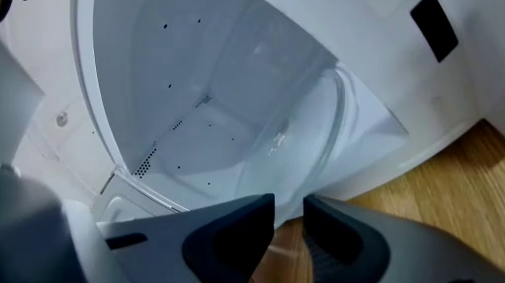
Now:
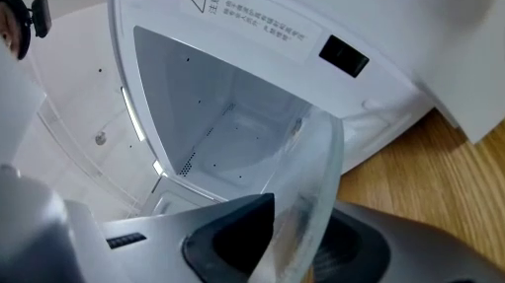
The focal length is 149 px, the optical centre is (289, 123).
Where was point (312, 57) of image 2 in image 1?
[401, 12]
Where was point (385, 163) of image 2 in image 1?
[411, 181]
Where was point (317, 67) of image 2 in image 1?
[402, 30]
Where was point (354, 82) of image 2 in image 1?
[436, 68]
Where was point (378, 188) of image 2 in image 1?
[403, 208]
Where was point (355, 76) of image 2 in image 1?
[439, 60]
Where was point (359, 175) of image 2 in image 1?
[373, 193]
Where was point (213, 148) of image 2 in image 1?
[180, 145]
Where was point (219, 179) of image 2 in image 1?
[184, 185]
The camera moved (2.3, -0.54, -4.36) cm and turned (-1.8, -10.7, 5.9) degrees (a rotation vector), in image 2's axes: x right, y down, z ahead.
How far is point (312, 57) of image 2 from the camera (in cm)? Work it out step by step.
Same point in image 1: (401, 12)
Lens distortion: too large to triangulate
Depth by eye ~ 6.7 cm
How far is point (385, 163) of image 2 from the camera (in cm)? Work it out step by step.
Same point in image 1: (411, 181)
Lens distortion: too large to triangulate
Depth by eye ~ 11.2 cm
